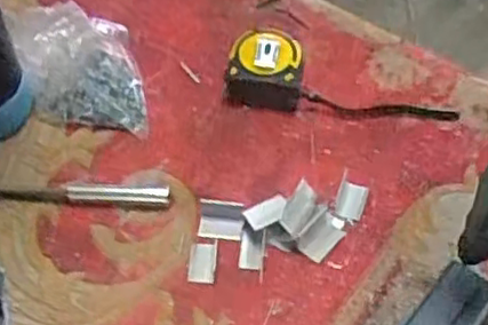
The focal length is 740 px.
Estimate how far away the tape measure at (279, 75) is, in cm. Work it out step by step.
Edges: (224, 78), (459, 111)
Real size ≈ 24.1 cm
Apparent size = √((459 - 224)² + (111 - 78)²) = 237 px
Depth = focal length · real size / apparent size = 740 · 24.1 / 237 = 75.2 cm
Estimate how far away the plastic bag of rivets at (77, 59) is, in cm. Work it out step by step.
Edges: (7, 16), (145, 130)
Real size ≈ 17.6 cm
Apparent size = √((145 - 7)² + (130 - 16)²) = 179 px
Depth = focal length · real size / apparent size = 740 · 17.6 / 179 = 72.8 cm
